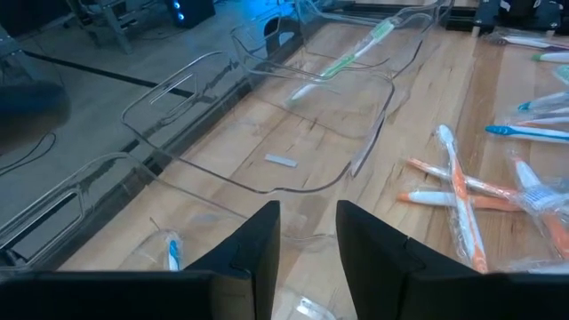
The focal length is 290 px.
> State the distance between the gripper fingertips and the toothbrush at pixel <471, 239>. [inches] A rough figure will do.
9 inches.
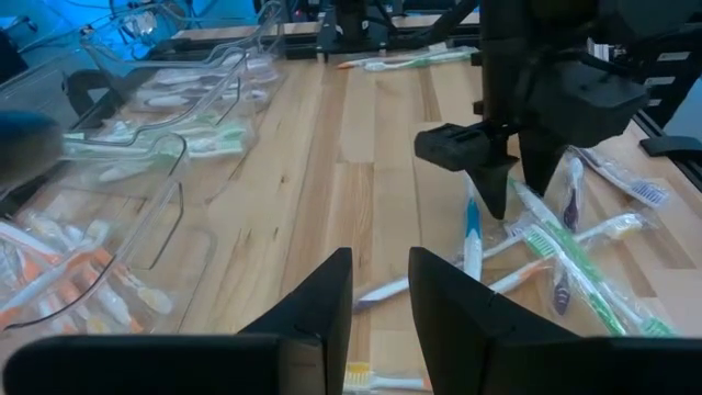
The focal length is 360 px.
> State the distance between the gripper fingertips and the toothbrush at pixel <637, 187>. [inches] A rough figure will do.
14 inches.
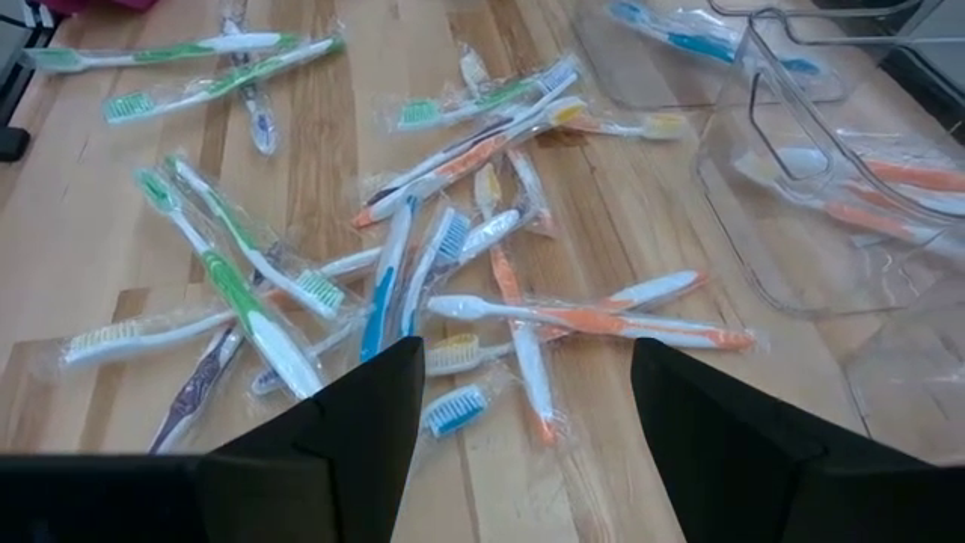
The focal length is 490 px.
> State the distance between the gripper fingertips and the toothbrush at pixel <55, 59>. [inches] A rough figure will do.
18 inches.
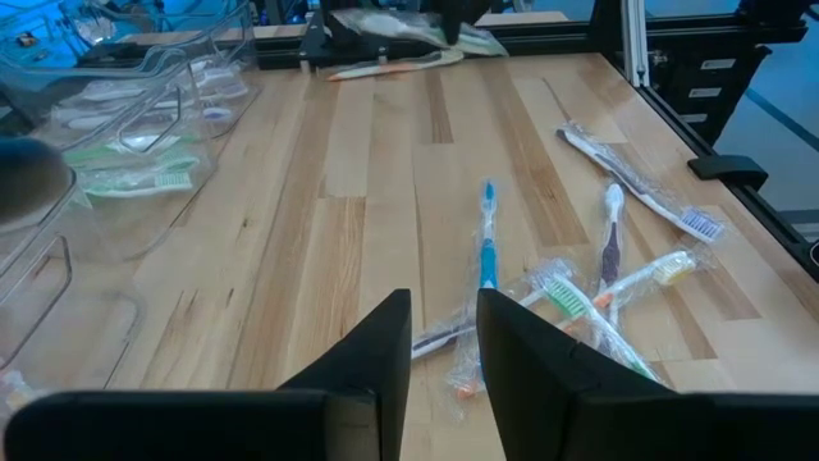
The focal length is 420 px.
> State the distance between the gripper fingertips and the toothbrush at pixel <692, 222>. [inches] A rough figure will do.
12 inches.
